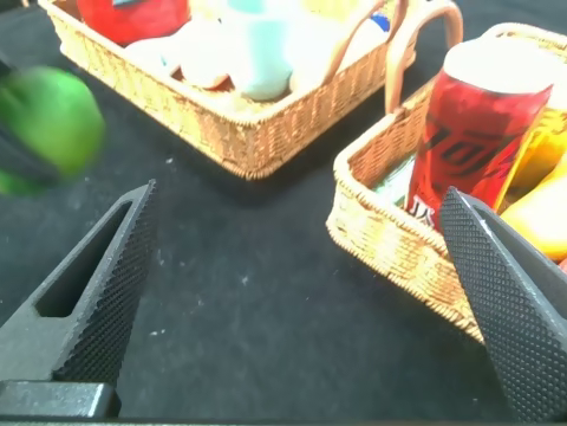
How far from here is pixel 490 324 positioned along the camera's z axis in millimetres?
99

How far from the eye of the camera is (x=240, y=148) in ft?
1.120

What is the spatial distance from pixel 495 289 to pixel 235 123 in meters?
0.256

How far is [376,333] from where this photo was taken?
26.6 cm

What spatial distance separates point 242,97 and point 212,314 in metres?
0.258

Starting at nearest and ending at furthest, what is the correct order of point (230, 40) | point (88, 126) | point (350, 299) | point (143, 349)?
point (88, 126) → point (143, 349) → point (350, 299) → point (230, 40)

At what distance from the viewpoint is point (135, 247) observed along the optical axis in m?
0.103

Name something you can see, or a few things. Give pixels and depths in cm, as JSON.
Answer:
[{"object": "green fruit", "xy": [47, 128], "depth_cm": 21.3}]

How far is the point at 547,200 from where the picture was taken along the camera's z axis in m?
0.279

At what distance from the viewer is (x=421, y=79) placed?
46.3 cm

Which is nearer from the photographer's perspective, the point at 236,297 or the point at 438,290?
the point at 438,290

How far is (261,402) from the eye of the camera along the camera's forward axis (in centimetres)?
23.7

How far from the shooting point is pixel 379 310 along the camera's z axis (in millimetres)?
277

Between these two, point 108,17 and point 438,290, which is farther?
point 108,17

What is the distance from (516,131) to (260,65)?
26.3cm

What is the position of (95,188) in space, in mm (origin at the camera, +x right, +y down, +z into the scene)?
(-179, -23, 357)

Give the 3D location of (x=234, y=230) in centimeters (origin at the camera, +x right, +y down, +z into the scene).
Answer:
(-4.2, 1.5, 32.4)

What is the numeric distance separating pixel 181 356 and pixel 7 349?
200 millimetres
